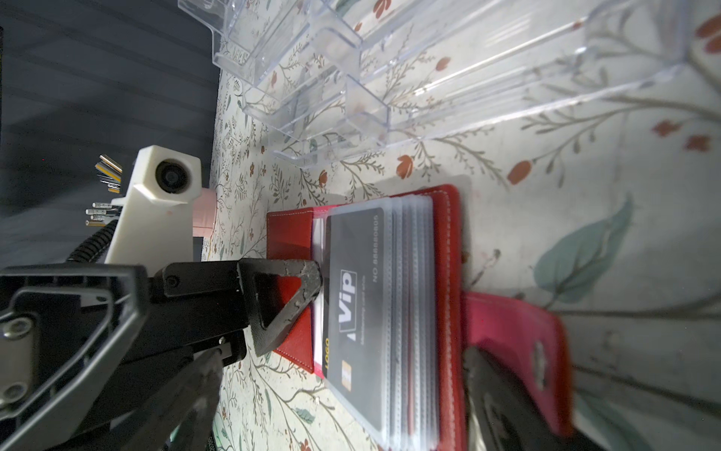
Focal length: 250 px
How far is the grey card from my fingertips, in mm?
=> 15
